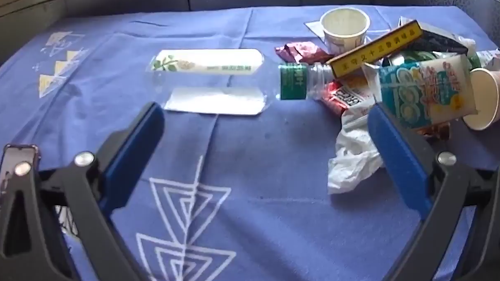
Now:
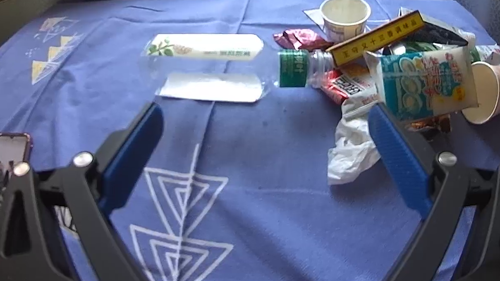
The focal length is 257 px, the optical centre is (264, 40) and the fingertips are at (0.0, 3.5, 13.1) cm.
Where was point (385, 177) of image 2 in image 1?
[385, 183]
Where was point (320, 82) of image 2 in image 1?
[320, 94]
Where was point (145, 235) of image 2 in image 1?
[151, 243]
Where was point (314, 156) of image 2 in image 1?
[315, 166]
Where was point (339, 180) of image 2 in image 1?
[339, 189]
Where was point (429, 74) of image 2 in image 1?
[427, 84]
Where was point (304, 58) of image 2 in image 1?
[304, 71]
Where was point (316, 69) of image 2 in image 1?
[316, 82]
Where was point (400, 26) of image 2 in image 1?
[399, 37]
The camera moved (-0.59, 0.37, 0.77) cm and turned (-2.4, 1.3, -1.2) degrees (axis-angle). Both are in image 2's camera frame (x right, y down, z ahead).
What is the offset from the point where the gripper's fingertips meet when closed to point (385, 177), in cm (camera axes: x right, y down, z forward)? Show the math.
Match in image 1: (385, 183)
Lens distortion: large, but it has little effect on this depth
With the camera's turn undone = (385, 183) rotated by (2.4, -1.3, 1.2) degrees = (373, 170)
Parallax in x = 373 - 385 = -12 px
Pixels from centre = 373 - 264 = 109 px
Depth = (focal length * move right - pixels from centre * move ahead) / parallax = (257 * (-0.59) - 109 * 0.77) / (-12) = (-151.63 - 83.93) / (-12) = -235.56 / (-12) = 19.6 cm
Right of the camera ≈ 11.3 cm
Down from the camera ≈ 12.8 cm
From the fingertips = (right, down, depth) - fingertips = (11.3, 12.8, 19.6) - (0.0, 3.5, 13.1) = (11.3, 9.3, 6.5) cm
Is that point where the fingertips would close? no
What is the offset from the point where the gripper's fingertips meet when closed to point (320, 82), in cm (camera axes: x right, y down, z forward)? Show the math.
Match in image 1: (320, 94)
Lens distortion: small
With the camera's turn undone = (320, 94) rotated by (2.4, -1.3, 1.2) degrees = (312, 84)
Parallax in x = 312 - 320 = -8 px, too small to triangulate
Estimated depth ≈ 25.6 cm
Right of the camera = (x - centre x) * depth / focal length = (320 - 264) * 25.6 / 257 = 5.6 cm
Down from the camera = (y - centre y) * depth / focal length = (82 - 40) * 25.6 / 257 = 4.2 cm
From the fingertips = (right, down, depth) - fingertips = (5.6, 4.2, 25.6) - (0.0, 3.5, 13.1) = (5.6, 0.7, 12.5) cm
Is that point where the fingertips would close? no
